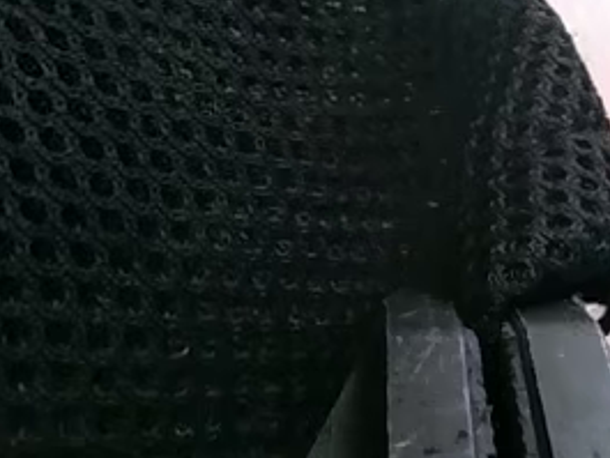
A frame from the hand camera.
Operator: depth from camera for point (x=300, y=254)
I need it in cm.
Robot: 10.4 cm.
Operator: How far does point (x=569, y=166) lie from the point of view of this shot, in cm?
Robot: It's about 9.5 cm away.
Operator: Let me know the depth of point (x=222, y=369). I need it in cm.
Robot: Around 9.5 cm.
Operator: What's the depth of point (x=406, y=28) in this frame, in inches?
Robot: 4.6 in.
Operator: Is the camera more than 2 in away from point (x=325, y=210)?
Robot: yes
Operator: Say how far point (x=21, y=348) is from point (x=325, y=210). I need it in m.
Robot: Straight line: 0.038 m.
